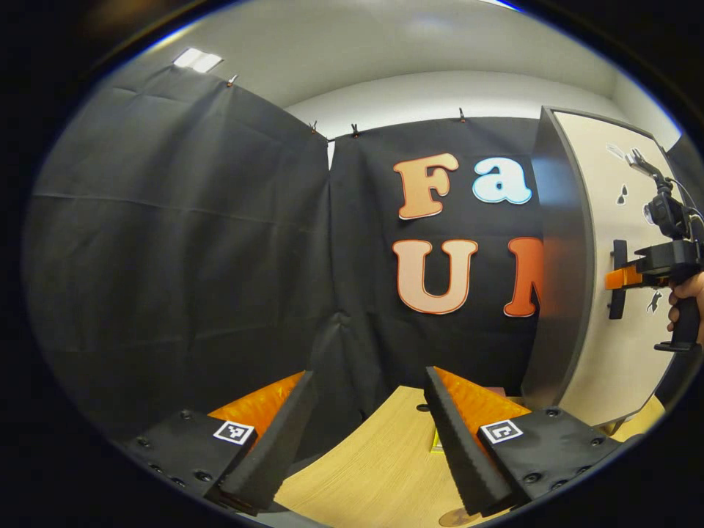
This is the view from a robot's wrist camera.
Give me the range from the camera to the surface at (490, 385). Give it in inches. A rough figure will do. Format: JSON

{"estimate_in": 26}

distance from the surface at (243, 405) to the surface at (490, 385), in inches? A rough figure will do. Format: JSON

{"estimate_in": 36}

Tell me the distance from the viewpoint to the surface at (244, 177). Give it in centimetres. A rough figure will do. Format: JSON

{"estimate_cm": 65}

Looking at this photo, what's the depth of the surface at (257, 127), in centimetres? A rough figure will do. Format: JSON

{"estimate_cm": 66}

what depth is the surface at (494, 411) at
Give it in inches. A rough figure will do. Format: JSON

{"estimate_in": 3}

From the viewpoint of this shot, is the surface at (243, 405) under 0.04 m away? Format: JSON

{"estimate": false}

